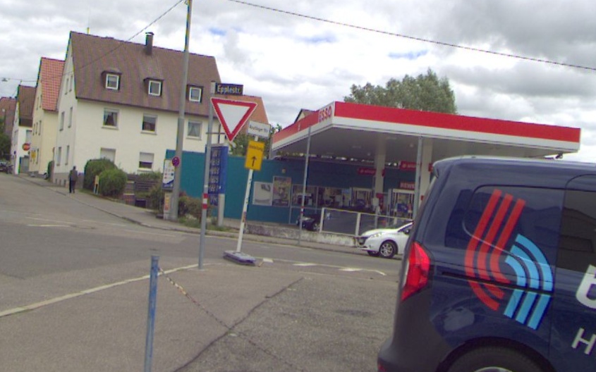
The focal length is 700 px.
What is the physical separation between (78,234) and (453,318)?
13712 mm

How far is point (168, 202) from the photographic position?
29734 mm

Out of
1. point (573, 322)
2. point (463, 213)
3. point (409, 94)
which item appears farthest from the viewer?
point (409, 94)

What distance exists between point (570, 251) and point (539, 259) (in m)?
0.18

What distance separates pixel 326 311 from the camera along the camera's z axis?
8.71m

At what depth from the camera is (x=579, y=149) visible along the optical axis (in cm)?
3100

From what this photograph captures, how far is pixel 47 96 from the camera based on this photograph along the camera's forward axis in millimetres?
70156

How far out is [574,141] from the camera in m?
30.9

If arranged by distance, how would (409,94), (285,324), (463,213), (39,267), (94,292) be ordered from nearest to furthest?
(463,213), (285,324), (94,292), (39,267), (409,94)

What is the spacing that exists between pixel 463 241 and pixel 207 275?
7006mm

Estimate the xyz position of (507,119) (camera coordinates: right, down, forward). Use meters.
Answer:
(8.85, -2.71, 30.31)

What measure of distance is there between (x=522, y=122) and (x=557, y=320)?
27.7m

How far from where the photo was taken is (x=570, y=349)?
4049 millimetres

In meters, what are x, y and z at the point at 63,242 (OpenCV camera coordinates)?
(-4.96, 1.15, 14.35)

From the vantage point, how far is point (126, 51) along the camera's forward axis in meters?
56.9

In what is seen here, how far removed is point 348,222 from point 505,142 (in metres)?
7.57

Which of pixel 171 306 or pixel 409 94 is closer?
pixel 171 306

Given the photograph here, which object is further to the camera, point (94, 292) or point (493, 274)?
point (94, 292)

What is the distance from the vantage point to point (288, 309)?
27.6 ft

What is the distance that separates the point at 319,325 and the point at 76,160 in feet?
154

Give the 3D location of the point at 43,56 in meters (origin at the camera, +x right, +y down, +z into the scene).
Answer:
(-27.42, -13.42, 73.48)

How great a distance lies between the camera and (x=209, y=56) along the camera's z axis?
200ft

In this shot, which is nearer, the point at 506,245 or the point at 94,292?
the point at 506,245
